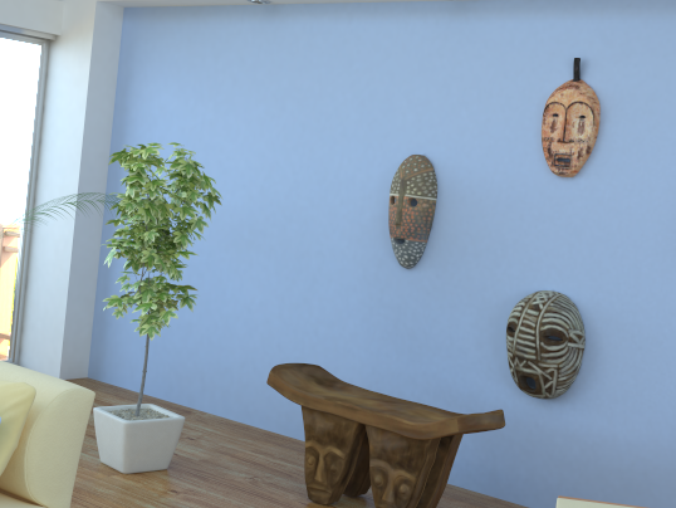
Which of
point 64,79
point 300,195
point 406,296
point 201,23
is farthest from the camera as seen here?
point 64,79

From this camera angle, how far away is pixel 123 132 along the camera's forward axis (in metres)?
6.58

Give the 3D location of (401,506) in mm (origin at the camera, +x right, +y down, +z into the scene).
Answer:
(247, 970, 4335)

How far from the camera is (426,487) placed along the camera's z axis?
446 cm

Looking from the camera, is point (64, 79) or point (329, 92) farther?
point (64, 79)

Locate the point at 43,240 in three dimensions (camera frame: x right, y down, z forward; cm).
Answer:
(-174, -8, 672)

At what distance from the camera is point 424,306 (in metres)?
5.18

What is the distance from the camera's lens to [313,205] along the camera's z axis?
5.63 m

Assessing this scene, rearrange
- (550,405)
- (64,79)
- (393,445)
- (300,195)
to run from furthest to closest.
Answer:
(64,79) > (300,195) > (550,405) > (393,445)

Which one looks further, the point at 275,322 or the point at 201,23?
the point at 201,23

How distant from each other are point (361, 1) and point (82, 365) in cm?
280

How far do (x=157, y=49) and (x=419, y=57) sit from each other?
1.86 metres

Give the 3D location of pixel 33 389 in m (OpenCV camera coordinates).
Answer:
(-0.84, 0.37, 3.17)

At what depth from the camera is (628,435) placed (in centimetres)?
452

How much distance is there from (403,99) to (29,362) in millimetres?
2957

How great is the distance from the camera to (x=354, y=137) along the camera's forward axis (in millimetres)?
5462

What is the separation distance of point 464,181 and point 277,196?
1.16m

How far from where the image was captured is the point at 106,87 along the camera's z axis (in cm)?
658

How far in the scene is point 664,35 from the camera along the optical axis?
14.5 ft

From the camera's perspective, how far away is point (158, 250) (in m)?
4.77

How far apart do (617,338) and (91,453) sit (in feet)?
7.75

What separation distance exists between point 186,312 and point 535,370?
7.54 feet

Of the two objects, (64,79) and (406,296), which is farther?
(64,79)
